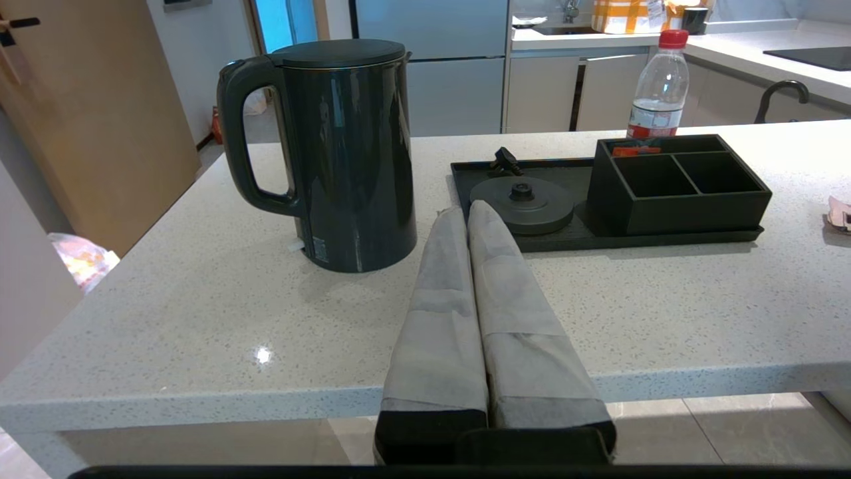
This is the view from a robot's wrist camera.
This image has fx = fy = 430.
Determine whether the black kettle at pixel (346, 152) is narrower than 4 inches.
No
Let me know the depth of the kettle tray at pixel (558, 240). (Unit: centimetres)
51.1 centimetres
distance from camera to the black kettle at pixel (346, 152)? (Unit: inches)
16.4 inches
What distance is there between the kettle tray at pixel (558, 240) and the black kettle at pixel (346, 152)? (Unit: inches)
10.4 inches
